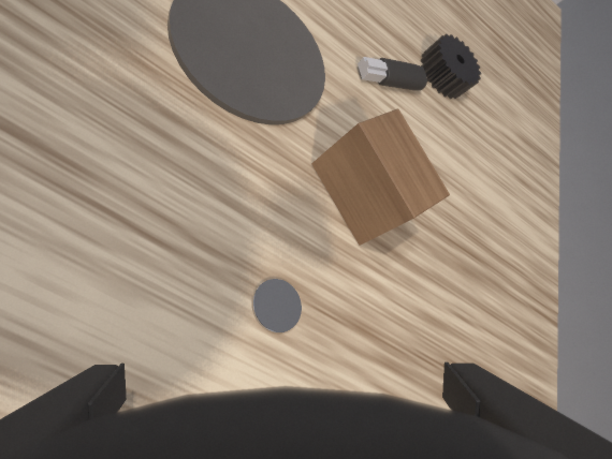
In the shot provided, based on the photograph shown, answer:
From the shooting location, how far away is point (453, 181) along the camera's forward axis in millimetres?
291

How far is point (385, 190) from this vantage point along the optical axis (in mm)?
204

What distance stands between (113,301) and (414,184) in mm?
136

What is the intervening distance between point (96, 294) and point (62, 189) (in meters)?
0.04

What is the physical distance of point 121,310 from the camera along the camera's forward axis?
0.16 meters

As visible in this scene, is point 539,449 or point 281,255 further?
point 281,255

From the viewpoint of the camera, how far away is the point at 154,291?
16.9cm

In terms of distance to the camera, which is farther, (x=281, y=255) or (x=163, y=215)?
(x=281, y=255)

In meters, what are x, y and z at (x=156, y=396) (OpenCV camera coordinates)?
(-0.053, 0.059, 0.157)

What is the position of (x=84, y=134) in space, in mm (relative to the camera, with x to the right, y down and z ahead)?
(-88, -38, 175)

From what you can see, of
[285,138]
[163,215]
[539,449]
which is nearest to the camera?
[539,449]

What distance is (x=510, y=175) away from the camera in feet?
1.08

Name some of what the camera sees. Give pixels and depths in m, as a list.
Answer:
- gear (450, 67): 0.304 m
- coaster (246, 49): 0.231 m
- block (379, 176): 0.203 m
- plug (393, 73): 0.278 m
- coin (276, 306): 0.192 m

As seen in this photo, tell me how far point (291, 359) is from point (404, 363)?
0.208ft

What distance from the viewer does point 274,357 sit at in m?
0.19

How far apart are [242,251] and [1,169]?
0.09 metres

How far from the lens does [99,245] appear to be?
0.539 ft

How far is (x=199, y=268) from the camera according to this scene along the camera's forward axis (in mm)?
182
